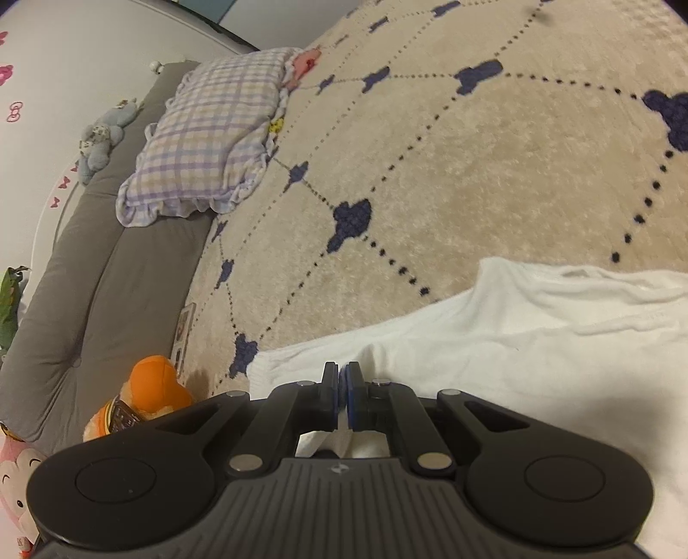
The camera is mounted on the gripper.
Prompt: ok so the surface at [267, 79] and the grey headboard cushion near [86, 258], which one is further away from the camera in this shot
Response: Out of the surface at [267, 79] and the grey headboard cushion near [86, 258], the one further from the camera is the surface at [267, 79].

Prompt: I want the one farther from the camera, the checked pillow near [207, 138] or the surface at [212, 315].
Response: Of the pair the checked pillow near [207, 138] and the surface at [212, 315], the one farther out is the checked pillow near [207, 138].

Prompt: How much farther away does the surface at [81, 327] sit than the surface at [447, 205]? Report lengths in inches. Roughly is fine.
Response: The surface at [81, 327] is more remote from the camera than the surface at [447, 205] by 13 in.

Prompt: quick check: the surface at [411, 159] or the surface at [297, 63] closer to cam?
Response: Of the surface at [411, 159] and the surface at [297, 63], the lower depth value goes to the surface at [411, 159].

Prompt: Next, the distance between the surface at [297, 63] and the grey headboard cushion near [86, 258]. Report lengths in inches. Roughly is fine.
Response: The straight-line distance between the surface at [297, 63] and the grey headboard cushion near [86, 258] is 32 in.

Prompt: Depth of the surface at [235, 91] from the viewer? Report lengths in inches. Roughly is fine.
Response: From the lens, the surface at [235, 91] is about 28 in away.

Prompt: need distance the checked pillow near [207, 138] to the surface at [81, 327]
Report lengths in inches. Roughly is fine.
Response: The distance separating the checked pillow near [207, 138] and the surface at [81, 327] is roughly 21 in.

